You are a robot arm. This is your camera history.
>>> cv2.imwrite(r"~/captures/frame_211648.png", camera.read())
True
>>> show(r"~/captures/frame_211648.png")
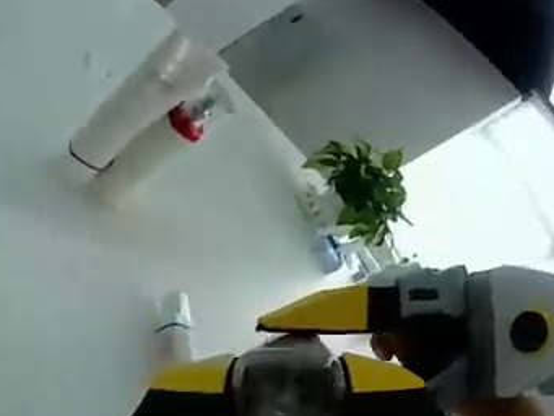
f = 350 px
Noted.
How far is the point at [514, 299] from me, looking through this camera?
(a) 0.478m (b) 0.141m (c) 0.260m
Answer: b
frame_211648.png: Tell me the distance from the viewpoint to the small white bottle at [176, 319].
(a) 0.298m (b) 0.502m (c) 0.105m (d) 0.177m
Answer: a
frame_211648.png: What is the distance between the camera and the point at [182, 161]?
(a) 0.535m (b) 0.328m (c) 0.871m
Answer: a
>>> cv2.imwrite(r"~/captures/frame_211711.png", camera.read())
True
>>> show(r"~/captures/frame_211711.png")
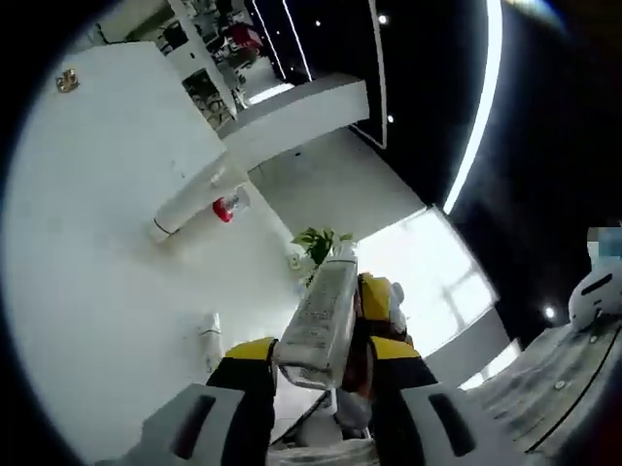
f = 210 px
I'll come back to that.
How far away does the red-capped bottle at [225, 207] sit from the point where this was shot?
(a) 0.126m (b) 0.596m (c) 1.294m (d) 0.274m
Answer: d
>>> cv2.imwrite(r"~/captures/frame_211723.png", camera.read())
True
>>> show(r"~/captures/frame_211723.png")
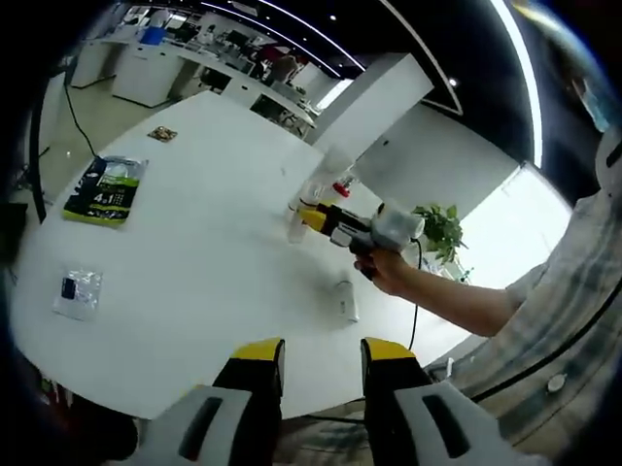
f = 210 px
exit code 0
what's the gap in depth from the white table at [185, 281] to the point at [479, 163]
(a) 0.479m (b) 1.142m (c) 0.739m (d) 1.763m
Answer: d
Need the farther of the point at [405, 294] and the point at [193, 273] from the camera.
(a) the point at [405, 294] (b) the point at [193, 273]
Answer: a
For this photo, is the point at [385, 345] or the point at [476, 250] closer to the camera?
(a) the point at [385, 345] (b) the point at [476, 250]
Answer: a
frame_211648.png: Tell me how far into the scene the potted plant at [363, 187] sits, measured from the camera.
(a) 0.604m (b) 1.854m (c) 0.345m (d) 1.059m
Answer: d
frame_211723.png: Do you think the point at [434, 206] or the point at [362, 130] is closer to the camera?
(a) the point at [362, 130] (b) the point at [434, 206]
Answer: b
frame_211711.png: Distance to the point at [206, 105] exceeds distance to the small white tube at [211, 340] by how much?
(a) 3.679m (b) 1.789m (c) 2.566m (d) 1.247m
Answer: c
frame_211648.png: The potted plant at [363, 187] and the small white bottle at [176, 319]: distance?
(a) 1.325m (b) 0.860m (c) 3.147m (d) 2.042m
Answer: b
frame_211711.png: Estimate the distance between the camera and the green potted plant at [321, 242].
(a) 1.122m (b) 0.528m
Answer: a
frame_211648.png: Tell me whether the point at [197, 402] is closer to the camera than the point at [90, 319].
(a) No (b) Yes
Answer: b
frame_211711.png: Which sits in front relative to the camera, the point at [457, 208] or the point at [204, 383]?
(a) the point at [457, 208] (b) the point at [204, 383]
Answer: b
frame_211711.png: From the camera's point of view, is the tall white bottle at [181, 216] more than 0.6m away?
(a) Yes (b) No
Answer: b
